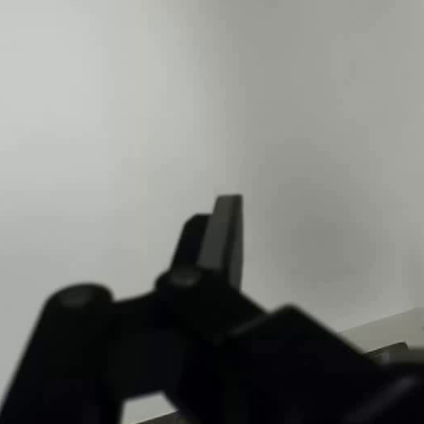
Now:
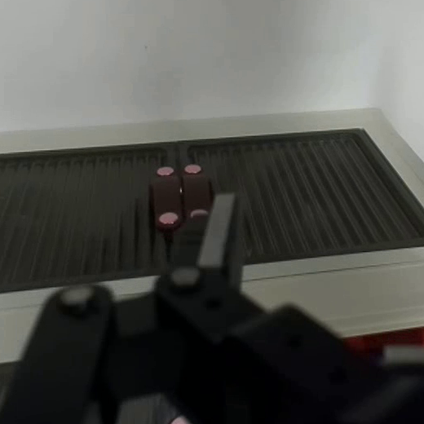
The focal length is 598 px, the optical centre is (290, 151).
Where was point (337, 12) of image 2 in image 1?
[349, 238]
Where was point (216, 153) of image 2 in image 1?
hidden
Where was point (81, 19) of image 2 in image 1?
hidden
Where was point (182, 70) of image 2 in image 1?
hidden
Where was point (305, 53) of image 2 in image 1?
[332, 279]
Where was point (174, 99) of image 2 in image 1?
hidden
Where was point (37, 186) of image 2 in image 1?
out of view
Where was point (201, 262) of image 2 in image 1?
on the gripper
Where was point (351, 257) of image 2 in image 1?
out of view
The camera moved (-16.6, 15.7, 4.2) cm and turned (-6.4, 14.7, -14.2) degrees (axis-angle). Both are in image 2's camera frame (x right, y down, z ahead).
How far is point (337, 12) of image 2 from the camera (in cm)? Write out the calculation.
Same point in image 1: (349, 238)
Lens distortion: small
Corrected for the turn = (349, 238) rotated by (6.4, -14.7, 14.2) degrees = (181, 164)
Parallax in x = 181 - 337 = -156 px
Pixels from centre = 181 - 290 = -109 px
Depth = (focal length * move right - pixels from centre * move ahead) / parallax = (598 * (-16.6) - (-109) * 4.2) / (-156) = (-9926.8 - (-457.8)) / (-156) = -9469 / (-156) = 60.7 cm
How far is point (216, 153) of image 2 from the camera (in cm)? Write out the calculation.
Same point in image 1: hidden, so can't triangulate
Depth by eye: about 57.4 cm
